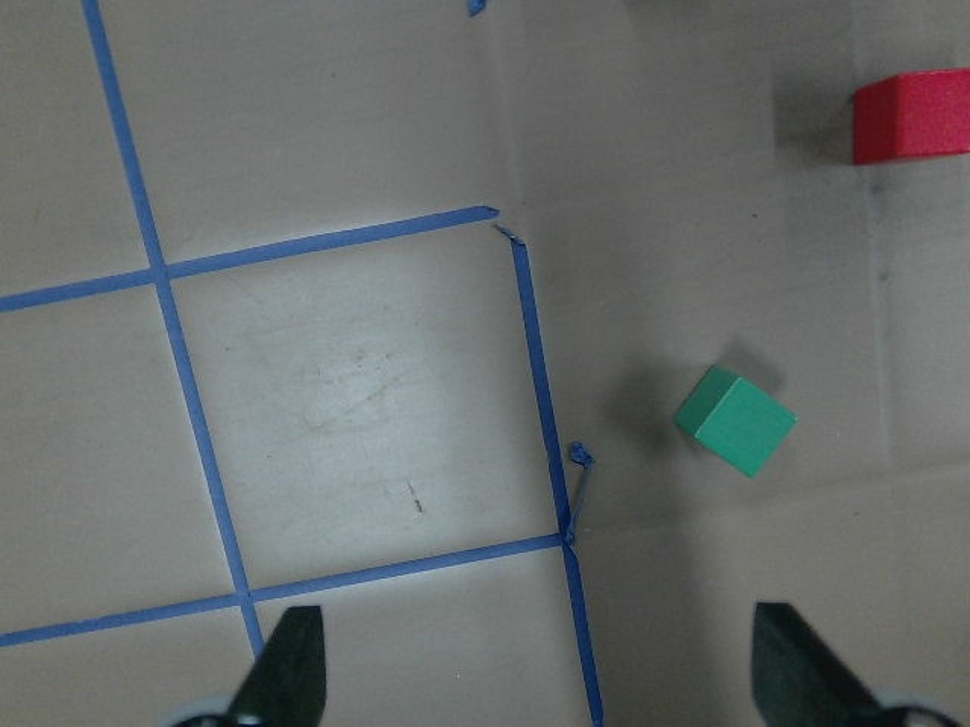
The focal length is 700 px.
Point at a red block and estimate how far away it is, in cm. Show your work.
Position in the image: (911, 114)
Edges: (907, 72), (916, 157)
Size in pixels = sqrt((916 - 907)^2 + (157 - 72)^2) = 85 px
Physical size ≈ 4.9 cm
Depth = focal length * physical size / size in pixels = 700 * 4.9 / 85 = 40.4 cm
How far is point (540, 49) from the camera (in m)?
0.451
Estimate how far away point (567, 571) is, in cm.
51.3
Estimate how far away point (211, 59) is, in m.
0.446
